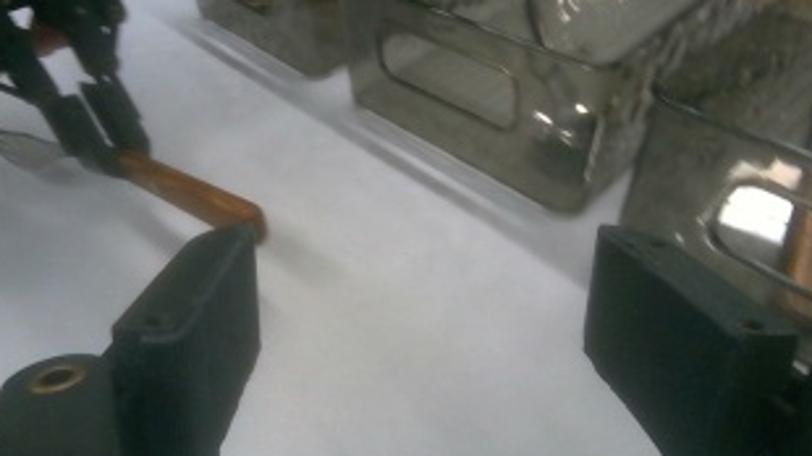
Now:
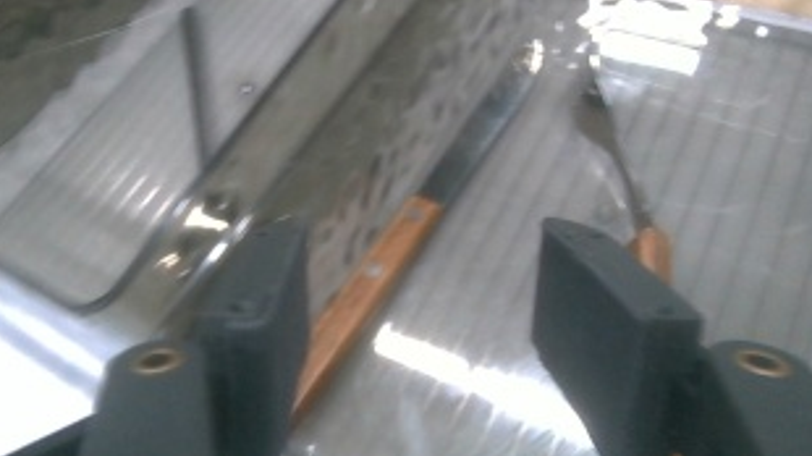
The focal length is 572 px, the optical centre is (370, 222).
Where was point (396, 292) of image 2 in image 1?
hidden
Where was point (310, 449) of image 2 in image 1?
hidden
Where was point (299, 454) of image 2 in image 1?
hidden
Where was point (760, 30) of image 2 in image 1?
out of view
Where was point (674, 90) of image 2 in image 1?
out of view
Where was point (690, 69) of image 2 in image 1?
out of view
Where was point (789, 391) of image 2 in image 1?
on the gripper
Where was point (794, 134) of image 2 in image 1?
out of view
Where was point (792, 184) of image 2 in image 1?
out of view
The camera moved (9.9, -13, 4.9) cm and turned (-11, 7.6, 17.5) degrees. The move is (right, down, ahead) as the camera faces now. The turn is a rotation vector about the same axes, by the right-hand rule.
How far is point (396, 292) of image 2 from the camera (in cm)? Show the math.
Match in image 1: hidden, so can't triangulate
Estimated depth ≈ 21.0 cm
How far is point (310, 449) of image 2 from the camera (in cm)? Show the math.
Match in image 1: hidden, so can't triangulate
Estimated depth ≈ 18.7 cm
